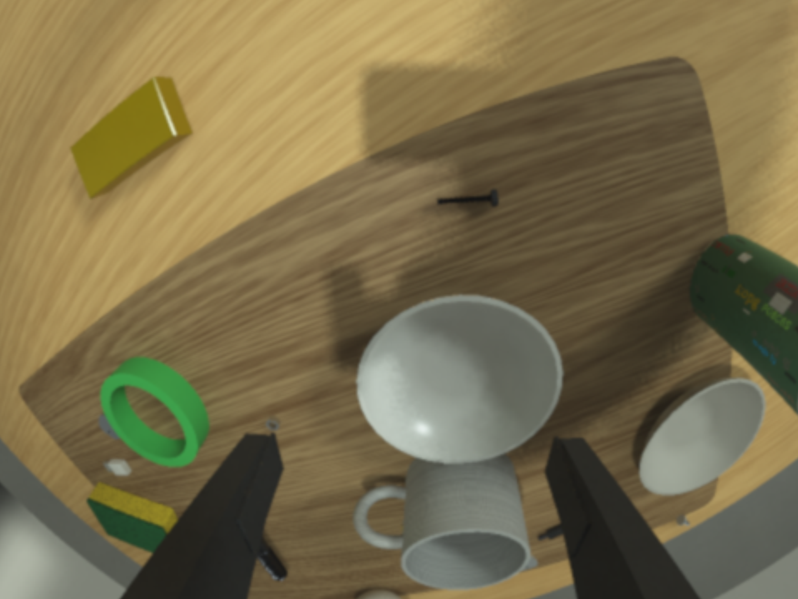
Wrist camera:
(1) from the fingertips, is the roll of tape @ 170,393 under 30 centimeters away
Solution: Yes.
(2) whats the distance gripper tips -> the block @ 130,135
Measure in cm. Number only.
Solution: 23.0
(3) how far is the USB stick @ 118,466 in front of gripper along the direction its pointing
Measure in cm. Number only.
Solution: 15.8
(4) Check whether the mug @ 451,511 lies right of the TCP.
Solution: Yes.
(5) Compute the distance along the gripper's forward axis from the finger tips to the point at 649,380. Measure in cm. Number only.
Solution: 15.1
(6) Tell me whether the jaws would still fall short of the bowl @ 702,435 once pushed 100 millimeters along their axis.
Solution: Yes.
